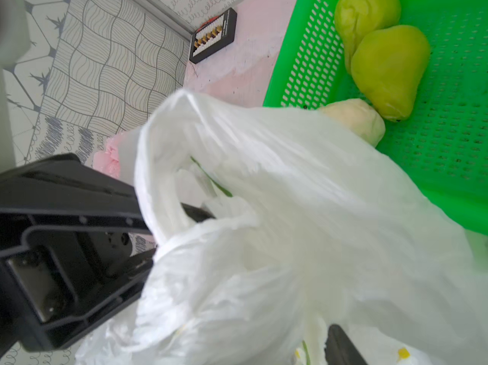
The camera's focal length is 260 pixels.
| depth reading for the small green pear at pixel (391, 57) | 25.2 cm |
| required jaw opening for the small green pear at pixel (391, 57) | 7.0 cm |
